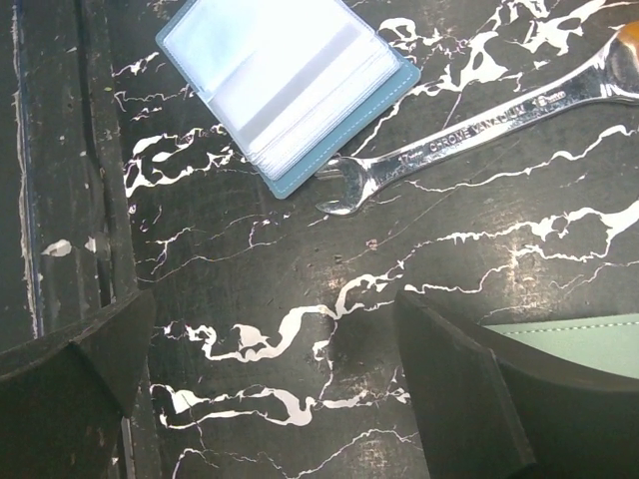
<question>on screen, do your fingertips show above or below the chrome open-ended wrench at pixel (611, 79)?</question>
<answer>The fingertips appear below the chrome open-ended wrench at pixel (611, 79) in the image.</answer>
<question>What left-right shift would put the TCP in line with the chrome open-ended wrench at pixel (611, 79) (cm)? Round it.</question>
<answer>I'd say 16 centimeters to the right.</answer>
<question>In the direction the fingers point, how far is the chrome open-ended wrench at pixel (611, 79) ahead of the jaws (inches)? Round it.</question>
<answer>I'd say 4 inches.</answer>
